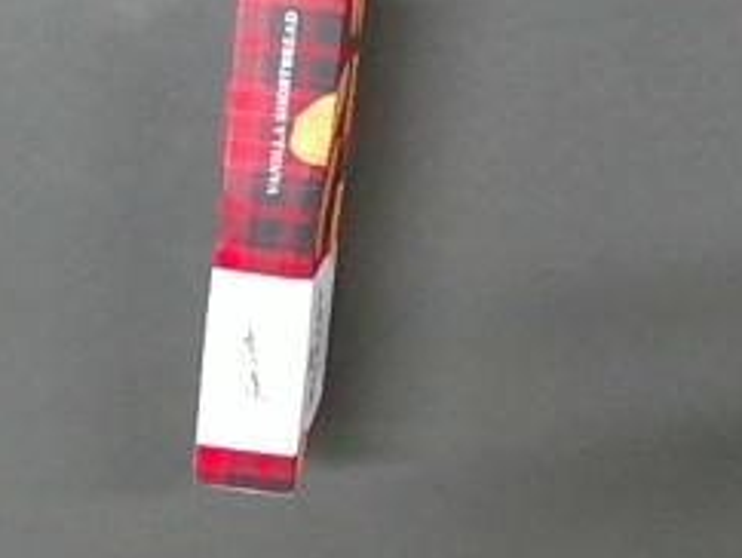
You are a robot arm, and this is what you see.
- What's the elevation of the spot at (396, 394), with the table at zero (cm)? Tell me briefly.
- Its height is 0.0 cm.
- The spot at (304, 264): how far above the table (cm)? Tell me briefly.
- It's 9.7 cm up.
